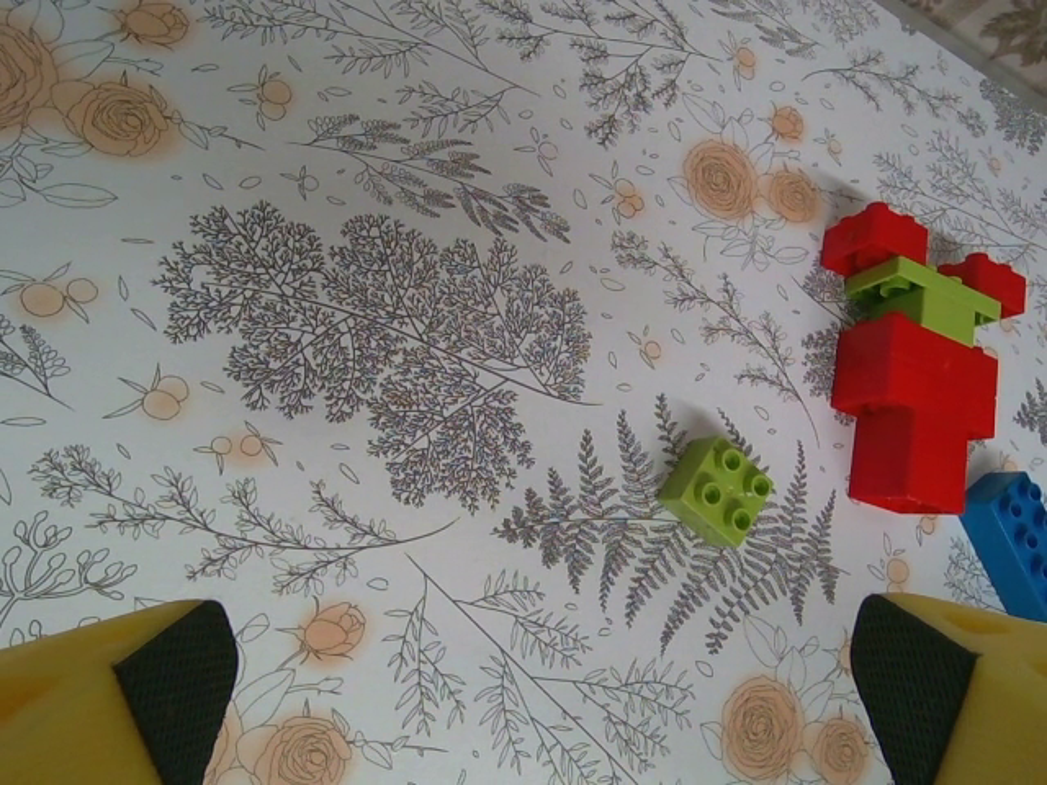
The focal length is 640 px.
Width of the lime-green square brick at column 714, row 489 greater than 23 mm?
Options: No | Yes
Yes
